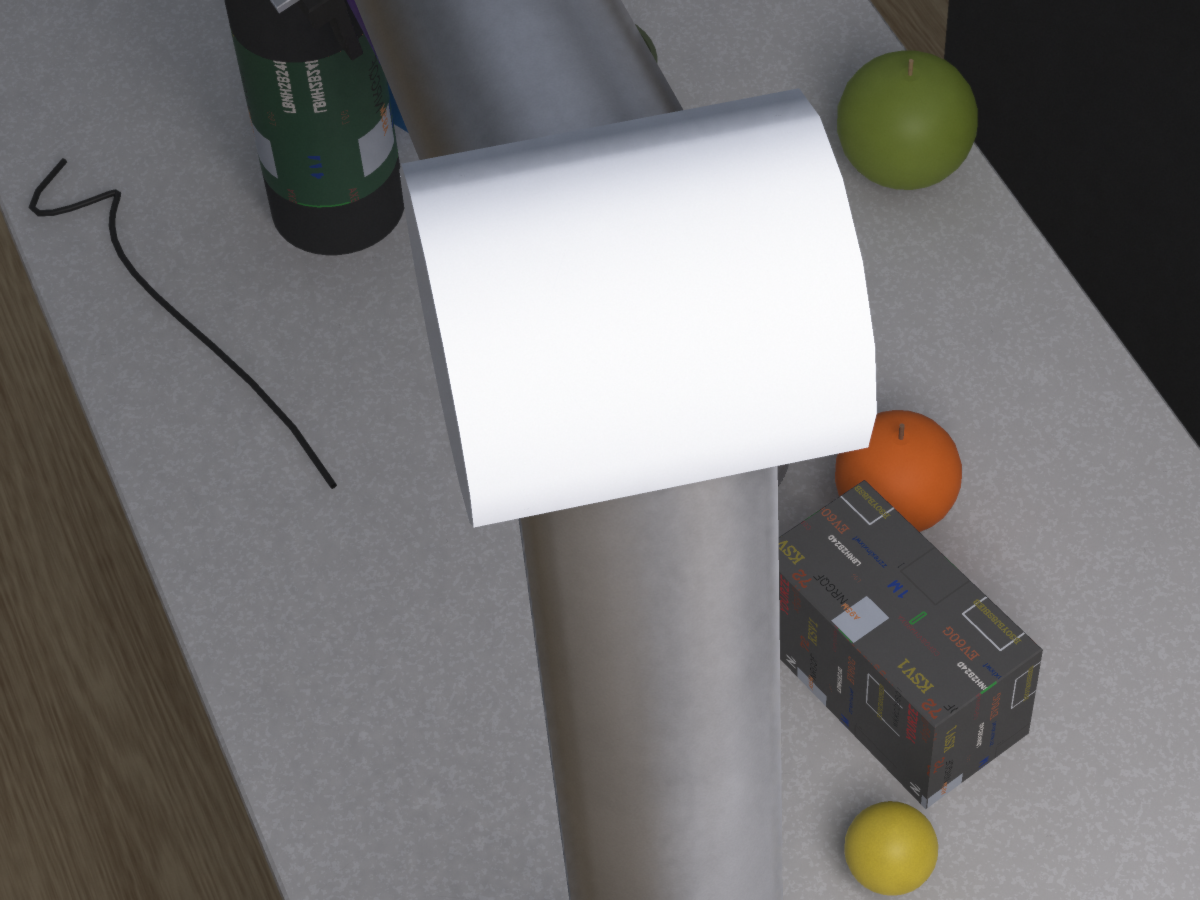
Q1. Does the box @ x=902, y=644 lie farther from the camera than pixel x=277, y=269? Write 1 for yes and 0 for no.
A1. 0

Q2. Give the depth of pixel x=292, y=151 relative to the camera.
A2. 138.6 cm

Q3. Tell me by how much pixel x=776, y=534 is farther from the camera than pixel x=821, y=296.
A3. 10.1 cm

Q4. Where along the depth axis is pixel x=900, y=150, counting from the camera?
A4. 141.1 cm

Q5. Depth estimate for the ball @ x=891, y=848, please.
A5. 117.1 cm

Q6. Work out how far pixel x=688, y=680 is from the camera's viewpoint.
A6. 69.2 cm

